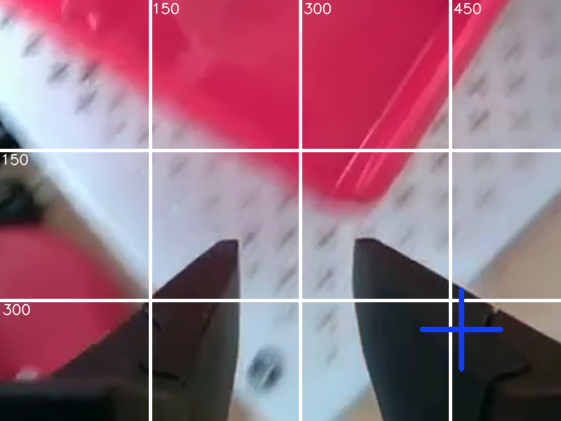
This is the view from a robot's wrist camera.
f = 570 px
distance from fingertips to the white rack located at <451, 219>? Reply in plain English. I'd put it at 65mm.
